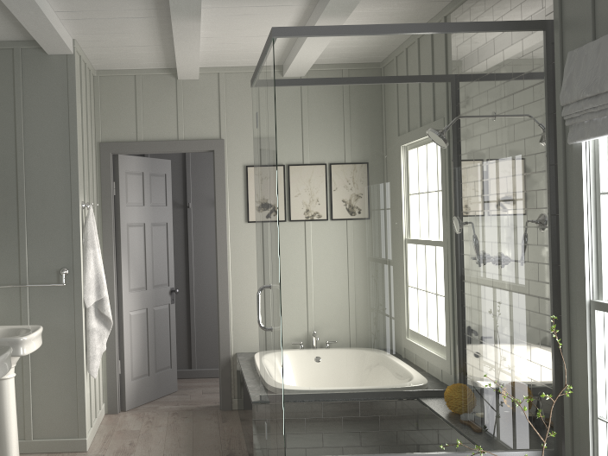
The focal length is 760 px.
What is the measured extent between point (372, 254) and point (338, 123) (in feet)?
1.91

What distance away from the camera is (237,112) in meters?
6.17

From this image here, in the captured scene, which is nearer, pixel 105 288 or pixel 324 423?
pixel 324 423

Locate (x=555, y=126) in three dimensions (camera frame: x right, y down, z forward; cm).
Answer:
(107, -44, 345)

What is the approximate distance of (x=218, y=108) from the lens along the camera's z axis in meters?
6.14

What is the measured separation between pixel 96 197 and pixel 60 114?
3.63ft

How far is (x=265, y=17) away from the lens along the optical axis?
473 cm

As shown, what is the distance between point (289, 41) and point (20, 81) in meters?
2.44

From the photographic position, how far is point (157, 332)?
21.5 ft

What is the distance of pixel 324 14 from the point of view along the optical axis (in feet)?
14.3

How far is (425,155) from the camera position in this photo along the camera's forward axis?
11.2 feet

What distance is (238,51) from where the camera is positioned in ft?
18.4

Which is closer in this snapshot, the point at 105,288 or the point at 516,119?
the point at 516,119

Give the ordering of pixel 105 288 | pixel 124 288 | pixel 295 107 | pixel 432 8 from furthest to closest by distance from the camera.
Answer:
pixel 124 288
pixel 105 288
pixel 432 8
pixel 295 107

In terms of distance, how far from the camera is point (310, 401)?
3.35m

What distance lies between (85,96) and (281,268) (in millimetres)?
2897

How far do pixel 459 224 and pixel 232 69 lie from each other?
10.6 feet

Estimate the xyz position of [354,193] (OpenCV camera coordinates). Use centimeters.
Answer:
(22, -15, 337)

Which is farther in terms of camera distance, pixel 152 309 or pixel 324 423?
pixel 152 309

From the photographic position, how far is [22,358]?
4.94 meters

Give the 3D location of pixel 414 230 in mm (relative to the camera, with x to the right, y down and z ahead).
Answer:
(475, 9, 3406)

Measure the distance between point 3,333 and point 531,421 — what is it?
3079mm

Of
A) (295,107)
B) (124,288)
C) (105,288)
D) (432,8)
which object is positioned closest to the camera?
(295,107)
